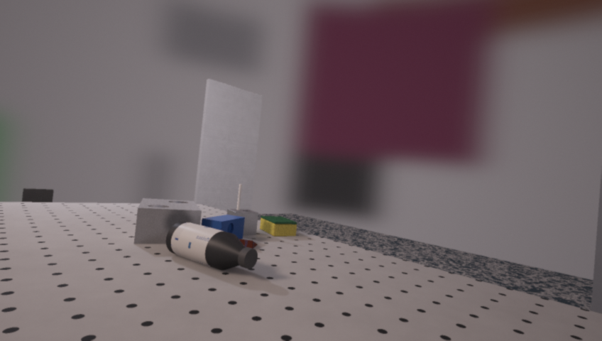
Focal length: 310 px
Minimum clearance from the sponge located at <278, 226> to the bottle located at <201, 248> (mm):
258
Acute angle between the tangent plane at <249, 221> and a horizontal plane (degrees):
90
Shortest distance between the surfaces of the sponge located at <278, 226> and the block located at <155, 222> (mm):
189
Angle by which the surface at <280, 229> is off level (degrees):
90
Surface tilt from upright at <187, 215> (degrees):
0
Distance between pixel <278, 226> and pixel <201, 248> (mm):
340
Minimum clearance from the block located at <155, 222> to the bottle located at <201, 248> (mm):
59
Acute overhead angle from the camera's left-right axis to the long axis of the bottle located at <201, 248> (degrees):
33
